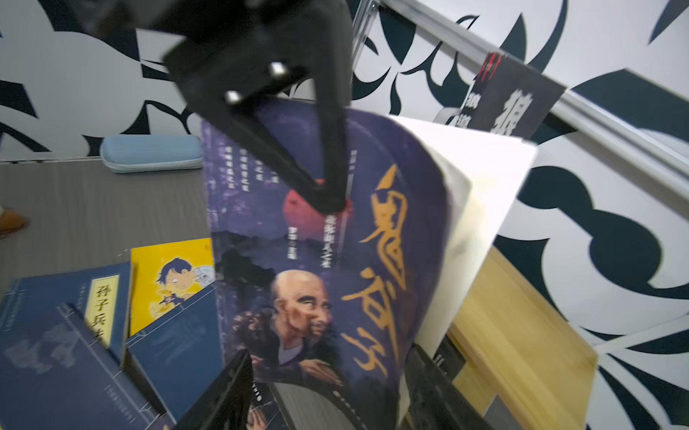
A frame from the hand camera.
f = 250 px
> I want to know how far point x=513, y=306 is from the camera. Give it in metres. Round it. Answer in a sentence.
The estimated depth of point x=513, y=306 from the camera is 0.34 m.
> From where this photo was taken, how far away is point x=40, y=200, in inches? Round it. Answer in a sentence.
In camera coordinates, point x=40, y=200 has a depth of 14 in.
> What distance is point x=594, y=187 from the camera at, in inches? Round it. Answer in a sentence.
The camera sees point x=594, y=187 at a depth of 16 in.
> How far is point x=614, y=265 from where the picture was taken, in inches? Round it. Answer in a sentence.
Measured from the camera, point x=614, y=265 is 15 in away.
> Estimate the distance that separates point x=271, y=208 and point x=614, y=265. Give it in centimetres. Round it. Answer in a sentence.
The distance separating point x=271, y=208 and point x=614, y=265 is roughly 52 cm.
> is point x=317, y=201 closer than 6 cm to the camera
no
